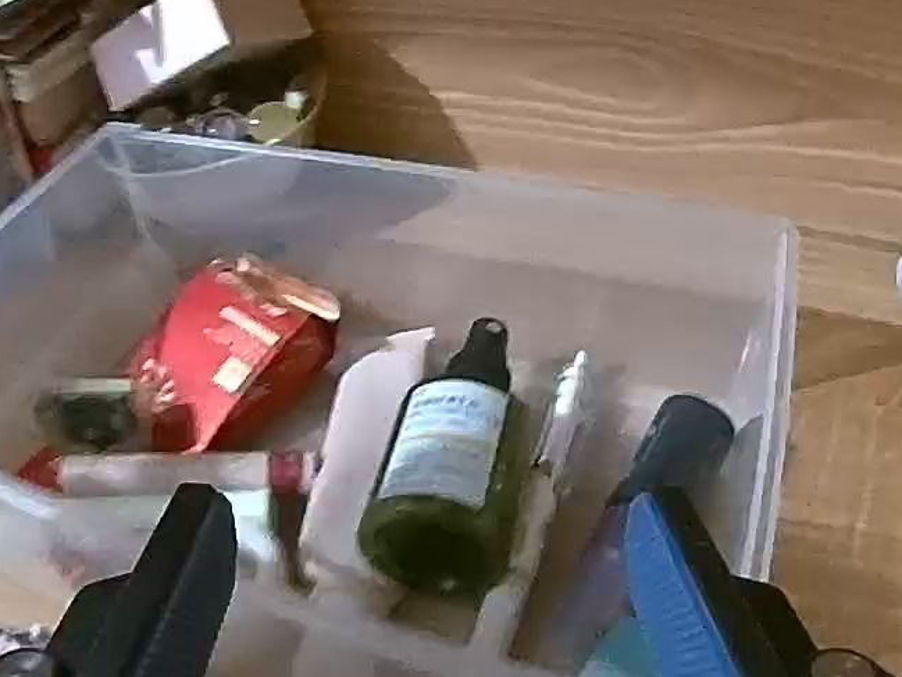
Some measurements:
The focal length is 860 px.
How wide do my fingers need to spread to hold the dark green bottle (centimetres)? Format: JSON
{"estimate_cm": 3.7}

what is distance of the dark green bottle to the camera
[centimetres] Format: JSON
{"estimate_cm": 21.6}

